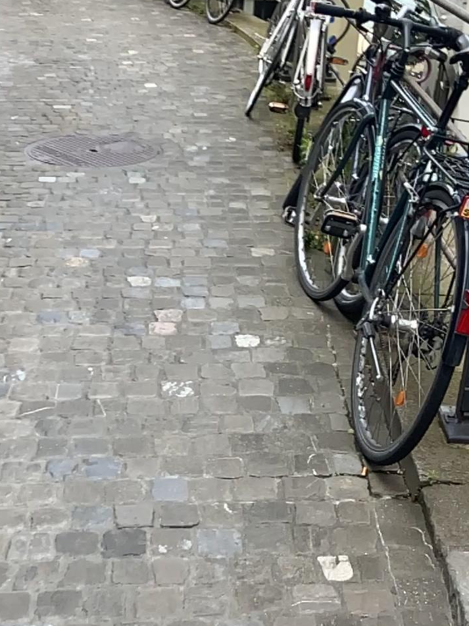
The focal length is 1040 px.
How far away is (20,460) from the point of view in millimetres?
2597

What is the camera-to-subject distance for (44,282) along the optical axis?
12.1 feet

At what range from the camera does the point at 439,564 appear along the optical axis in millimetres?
2236

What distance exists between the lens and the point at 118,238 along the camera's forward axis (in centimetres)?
415

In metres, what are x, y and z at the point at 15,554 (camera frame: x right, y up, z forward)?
(-0.47, -0.52, 2.24)

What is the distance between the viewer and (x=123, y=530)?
2.34 m

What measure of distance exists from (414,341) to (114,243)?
173cm

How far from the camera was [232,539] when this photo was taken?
2321 millimetres

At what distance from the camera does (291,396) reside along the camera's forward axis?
2948 millimetres

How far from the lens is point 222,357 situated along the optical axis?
10.4ft

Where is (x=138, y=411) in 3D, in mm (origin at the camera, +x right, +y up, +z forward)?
(-263, -268, 2851)

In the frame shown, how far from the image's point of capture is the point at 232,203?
4.64 metres

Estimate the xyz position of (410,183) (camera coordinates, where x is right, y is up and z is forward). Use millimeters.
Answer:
(436, 321, 2608)
